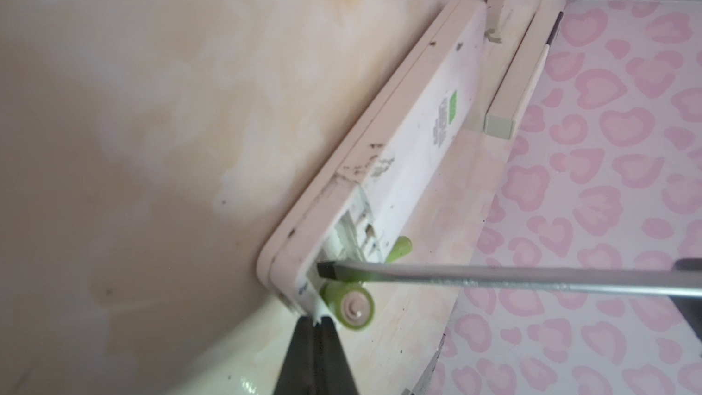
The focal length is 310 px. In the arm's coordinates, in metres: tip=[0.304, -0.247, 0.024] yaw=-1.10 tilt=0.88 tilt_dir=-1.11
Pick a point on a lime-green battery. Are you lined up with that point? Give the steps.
Lime-green battery: at (355, 308)
Going straight down, the gripper lands at: (269, 304)
Gap right in the picture ~ 0.014 m
Gap up in the picture ~ 0.004 m
Picture right, in the arm's axes = (cos(yaw), sin(yaw)) = (cos(-1.10), sin(-1.10)) = (0.454, -0.891)
Picture up, in the arm's axes = (-sin(yaw), cos(yaw)) = (0.891, 0.454)
Move = gap right * picture right + gap up * picture up = 0.014 * (0.454, -0.891) + 0.004 * (0.891, 0.454) = (0.010, -0.011) m
New position = tip + move = (0.304, -0.247) + (0.010, -0.011) = (0.314, -0.258) m
Distance to move = sqrt(0.010**2 + (-0.011)**2) = 0.015 m
Lined up (within 0.02 m)? 0.015 < 0.02, so yes
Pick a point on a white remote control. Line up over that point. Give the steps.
White remote control: at (408, 148)
Going straight down, the gripper lands at: (269, 304)
Gap right in the picture ~ 0.054 m
Gap up in the picture ~ 0.040 m
Picture right, in the arm's axes = (cos(yaw), sin(yaw)) = (cos(-1.10), sin(-1.10)) = (0.454, -0.891)
Picture up, in the arm's axes = (-sin(yaw), cos(yaw)) = (0.891, 0.454)
Move = gap right * picture right + gap up * picture up = 0.054 * (0.454, -0.891) + 0.040 * (0.891, 0.454) = (0.060, -0.030) m
New position = tip + move = (0.304, -0.247) + (0.060, -0.030) = (0.364, -0.277) m
Distance to move = sqrt(0.060**2 + (-0.030)**2) = 0.067 m
Lined up already (within 0.02 m)? 0.067 >= 0.02, so no
